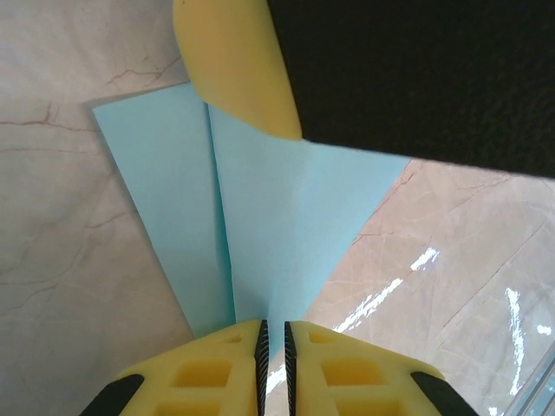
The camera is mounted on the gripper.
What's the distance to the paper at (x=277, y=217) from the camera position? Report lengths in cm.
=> 9.4 cm
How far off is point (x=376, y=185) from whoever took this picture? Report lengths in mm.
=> 115 mm
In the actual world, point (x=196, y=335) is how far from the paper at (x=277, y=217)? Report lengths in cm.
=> 3.7 cm
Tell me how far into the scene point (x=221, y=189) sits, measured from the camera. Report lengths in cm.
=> 8.4 cm
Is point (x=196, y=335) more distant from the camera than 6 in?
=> No
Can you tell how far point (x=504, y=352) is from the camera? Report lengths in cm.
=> 18.6 cm
